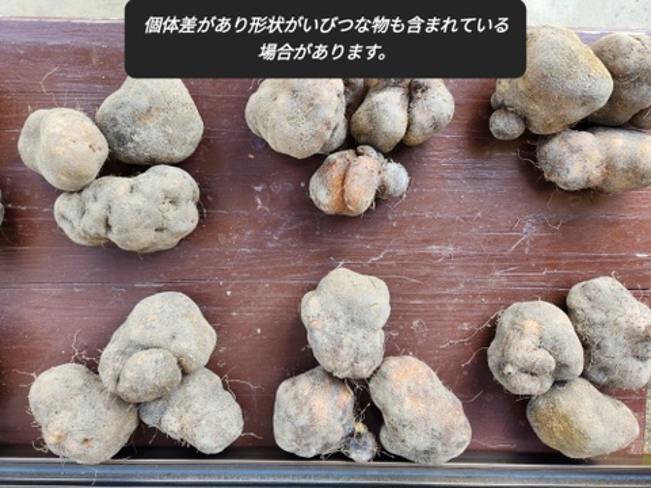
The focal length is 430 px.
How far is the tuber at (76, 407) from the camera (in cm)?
44.3
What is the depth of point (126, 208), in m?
0.410
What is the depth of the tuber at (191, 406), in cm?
44.6
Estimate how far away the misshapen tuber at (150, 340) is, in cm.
43.5
